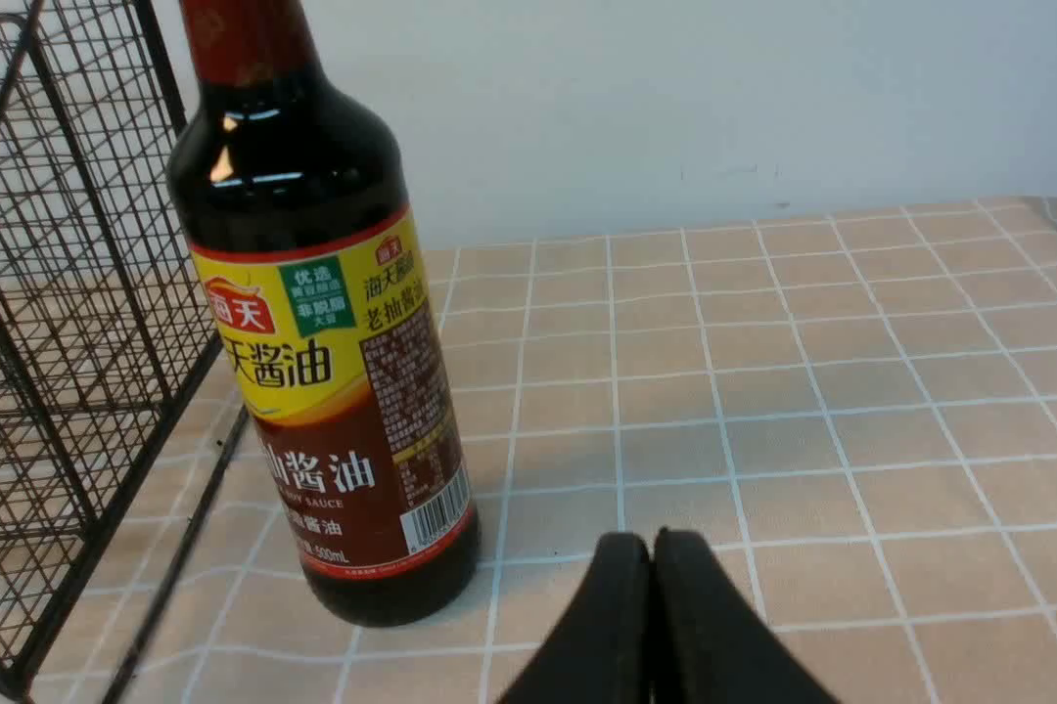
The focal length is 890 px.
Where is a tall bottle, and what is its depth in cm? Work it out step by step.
Location: (317, 341)
Opposite edges: (222, 337), (422, 267)
Size in pixels = √((422 − 222)² + (337 − 267)²) = 212 px
Actual size ≈ 5.8 cm
Depth = focal length × actual size / size in pixels = 890 × 5.8 / 212 = 24.3 cm
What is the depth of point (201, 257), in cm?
23.4
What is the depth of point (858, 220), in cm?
61.1
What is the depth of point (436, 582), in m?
0.319
